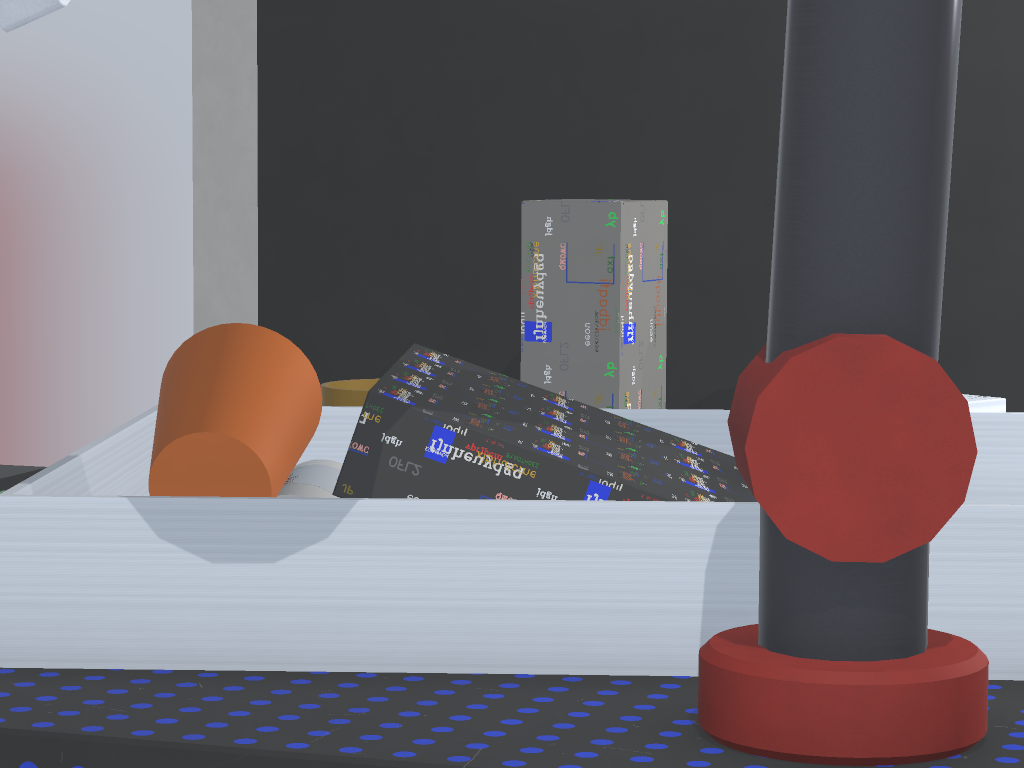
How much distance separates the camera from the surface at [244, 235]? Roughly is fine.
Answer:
About 6.51 m.
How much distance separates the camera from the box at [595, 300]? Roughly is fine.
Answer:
About 1.58 m.
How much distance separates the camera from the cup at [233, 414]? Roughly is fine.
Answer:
About 1.13 m.
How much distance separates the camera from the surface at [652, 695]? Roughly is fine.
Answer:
About 1.04 m.
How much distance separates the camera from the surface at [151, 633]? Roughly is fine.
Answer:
About 1.09 m.
